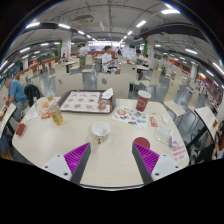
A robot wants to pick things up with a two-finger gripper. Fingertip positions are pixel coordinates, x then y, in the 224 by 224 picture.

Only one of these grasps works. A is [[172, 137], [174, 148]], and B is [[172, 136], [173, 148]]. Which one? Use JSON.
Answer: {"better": "B", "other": "finger_hits_object"}

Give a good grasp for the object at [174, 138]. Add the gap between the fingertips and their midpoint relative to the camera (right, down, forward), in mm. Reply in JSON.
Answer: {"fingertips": [[167, 140], [178, 145]], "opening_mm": 90, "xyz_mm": [343, 176, 376]}

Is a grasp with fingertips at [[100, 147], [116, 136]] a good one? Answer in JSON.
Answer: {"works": false, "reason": "misses"}

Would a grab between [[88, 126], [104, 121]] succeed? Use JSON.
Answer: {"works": false, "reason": "misses"}

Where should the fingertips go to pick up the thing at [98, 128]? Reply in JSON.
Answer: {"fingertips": [[91, 133], [111, 133]]}

